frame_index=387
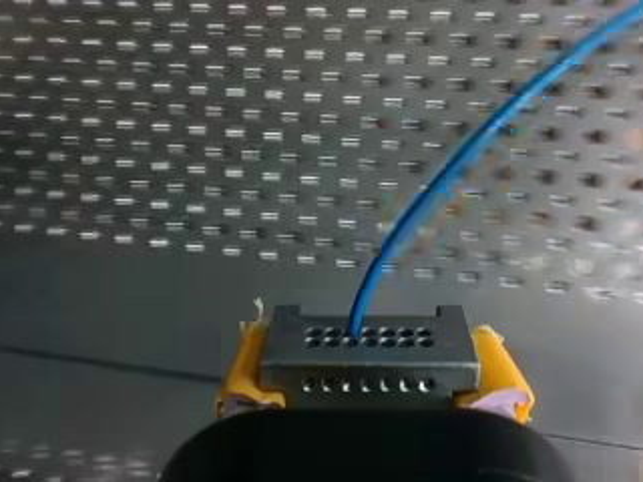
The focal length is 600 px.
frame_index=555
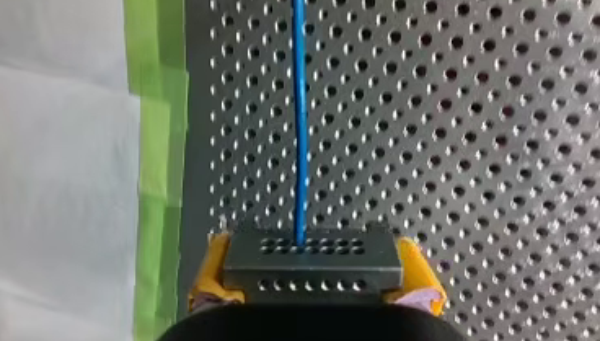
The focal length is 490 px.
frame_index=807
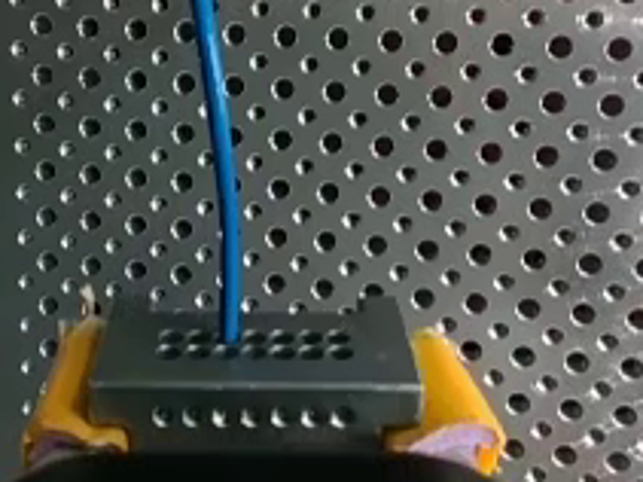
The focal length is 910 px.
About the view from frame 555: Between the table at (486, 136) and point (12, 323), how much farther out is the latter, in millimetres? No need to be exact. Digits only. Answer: 203
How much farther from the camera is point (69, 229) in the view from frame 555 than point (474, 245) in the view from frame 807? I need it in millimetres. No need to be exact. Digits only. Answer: 107
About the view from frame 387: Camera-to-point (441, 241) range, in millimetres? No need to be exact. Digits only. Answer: 287
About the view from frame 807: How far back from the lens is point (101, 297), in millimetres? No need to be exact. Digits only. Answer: 389
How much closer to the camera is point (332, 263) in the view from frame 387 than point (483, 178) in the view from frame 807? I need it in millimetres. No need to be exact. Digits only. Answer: 55
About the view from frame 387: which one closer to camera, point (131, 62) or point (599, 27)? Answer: point (599, 27)
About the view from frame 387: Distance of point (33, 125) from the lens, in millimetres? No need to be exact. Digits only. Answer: 338
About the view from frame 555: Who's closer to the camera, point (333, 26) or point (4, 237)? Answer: point (333, 26)
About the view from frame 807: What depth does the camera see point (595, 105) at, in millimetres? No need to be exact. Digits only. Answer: 345
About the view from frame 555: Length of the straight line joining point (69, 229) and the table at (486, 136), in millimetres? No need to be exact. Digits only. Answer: 381
